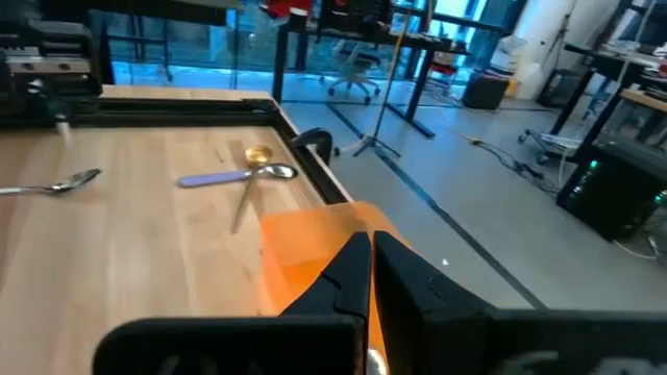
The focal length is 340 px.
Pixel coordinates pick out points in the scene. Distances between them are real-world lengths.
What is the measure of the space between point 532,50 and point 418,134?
3033 mm

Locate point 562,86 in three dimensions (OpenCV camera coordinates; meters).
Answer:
(3.288, -1.488, 4.962)

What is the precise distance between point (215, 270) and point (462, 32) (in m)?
5.185

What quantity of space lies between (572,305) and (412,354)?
6.700ft

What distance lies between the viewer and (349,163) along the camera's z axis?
2436 millimetres

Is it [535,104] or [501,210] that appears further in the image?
[535,104]

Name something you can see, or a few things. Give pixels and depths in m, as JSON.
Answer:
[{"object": "lone silver spoon", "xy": [53, 190], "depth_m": 0.372}]

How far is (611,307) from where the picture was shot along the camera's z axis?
170.4 centimetres

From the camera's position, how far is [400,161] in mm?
2621

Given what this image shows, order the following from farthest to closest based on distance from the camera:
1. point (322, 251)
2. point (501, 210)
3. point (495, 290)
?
point (501, 210) > point (495, 290) > point (322, 251)

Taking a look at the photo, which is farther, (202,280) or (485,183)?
(485,183)

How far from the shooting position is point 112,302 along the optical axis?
0.283 m

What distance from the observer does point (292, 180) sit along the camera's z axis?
0.494 meters

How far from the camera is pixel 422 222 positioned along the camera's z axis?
6.576 ft

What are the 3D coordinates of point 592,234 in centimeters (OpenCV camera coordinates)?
(171.8, 32.4, 228.1)

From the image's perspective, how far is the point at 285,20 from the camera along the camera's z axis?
2139 millimetres

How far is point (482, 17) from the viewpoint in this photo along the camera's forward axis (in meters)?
4.684

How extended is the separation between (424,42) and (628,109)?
1.648 meters
